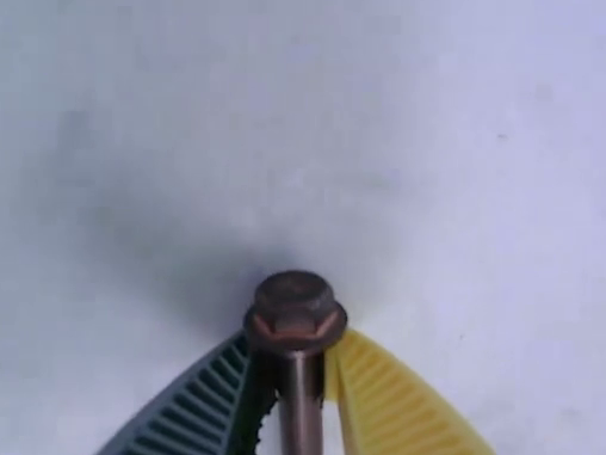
Query: Which one is more distant from the lens: the point at (427, 234) or the point at (138, 24)?
Result: The point at (427, 234).
Query: How far would I have to move to get from the point at (237, 74) to the copper bolt at (296, 363) in a straight line?
Result: 0.059 meters.
Query: distance from camera to the copper bolt at (296, 363)?
Result: 0.108 meters.
Query: Can you tell me whether the point at (144, 61) or the point at (515, 386) is closer to the camera?
Result: The point at (144, 61).
Query: What's the depth of the point at (142, 170) in this frame?
Result: 0.112 meters.
Query: How far is the point at (138, 24) located from the point at (31, 441)?
Result: 0.096 meters.
Query: The point at (31, 441) — depth?
Result: 0.127 meters.
